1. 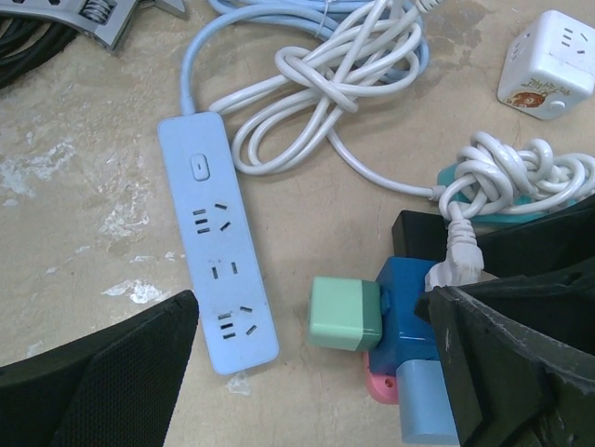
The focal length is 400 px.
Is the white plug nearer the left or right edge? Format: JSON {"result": "right"}
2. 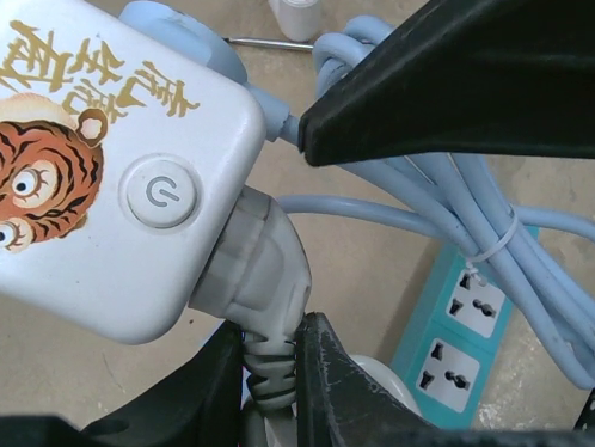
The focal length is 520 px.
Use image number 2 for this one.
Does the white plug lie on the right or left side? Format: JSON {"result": "left"}
